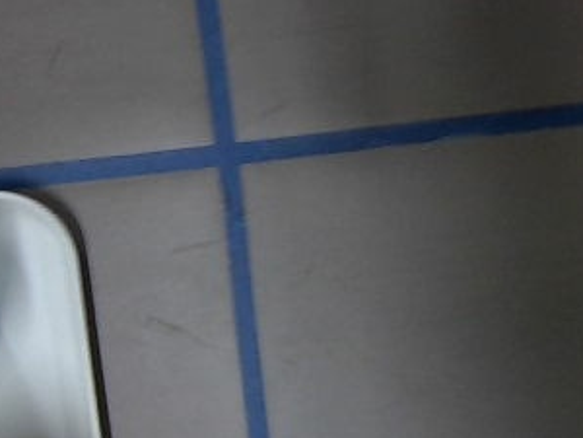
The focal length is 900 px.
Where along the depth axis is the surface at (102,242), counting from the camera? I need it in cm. 42.6 cm
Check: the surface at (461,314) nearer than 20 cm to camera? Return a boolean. false
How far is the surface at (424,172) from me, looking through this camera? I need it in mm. 414 mm
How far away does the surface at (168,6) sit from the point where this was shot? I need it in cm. 40.5 cm
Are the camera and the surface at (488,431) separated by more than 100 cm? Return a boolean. false
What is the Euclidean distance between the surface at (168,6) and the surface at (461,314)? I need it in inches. 7.7 in
